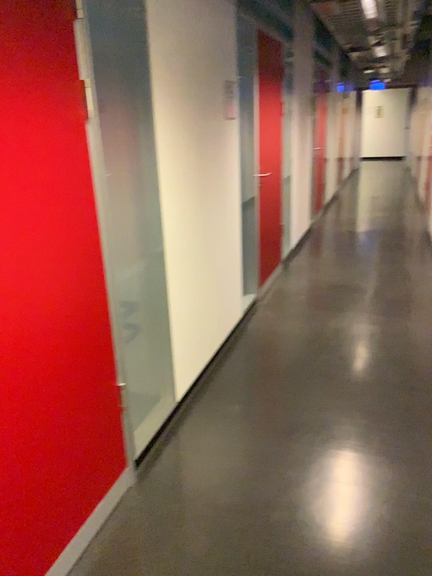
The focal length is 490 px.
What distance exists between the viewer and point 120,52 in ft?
6.43

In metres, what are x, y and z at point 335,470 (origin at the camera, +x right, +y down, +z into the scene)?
(0.53, 0.80, 2.16)

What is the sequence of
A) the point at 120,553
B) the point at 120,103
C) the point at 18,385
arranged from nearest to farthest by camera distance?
the point at 18,385 → the point at 120,553 → the point at 120,103

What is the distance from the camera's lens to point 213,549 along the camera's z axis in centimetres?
179

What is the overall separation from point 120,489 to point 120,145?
146cm

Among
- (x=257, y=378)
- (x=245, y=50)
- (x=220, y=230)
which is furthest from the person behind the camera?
(x=245, y=50)

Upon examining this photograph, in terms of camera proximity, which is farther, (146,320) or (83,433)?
(146,320)

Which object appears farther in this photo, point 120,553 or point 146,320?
point 146,320

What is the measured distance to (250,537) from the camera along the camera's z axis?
183 centimetres

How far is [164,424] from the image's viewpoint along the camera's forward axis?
2502 millimetres

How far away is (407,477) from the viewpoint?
2.11m

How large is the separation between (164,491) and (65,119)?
152cm

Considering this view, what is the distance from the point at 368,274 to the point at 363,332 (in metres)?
1.39

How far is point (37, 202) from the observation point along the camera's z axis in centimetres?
148

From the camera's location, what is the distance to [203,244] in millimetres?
2934

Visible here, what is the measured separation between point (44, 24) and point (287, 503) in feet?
6.25

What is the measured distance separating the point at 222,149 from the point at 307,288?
5.81 ft

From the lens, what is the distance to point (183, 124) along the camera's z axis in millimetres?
2507

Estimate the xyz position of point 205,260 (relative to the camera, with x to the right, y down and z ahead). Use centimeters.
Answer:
(-6, -17, 299)

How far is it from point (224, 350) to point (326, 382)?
758 millimetres

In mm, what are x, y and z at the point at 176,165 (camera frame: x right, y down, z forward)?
(-200, -615, 2460)

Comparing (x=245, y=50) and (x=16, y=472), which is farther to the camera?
(x=245, y=50)

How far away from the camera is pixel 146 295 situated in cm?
236
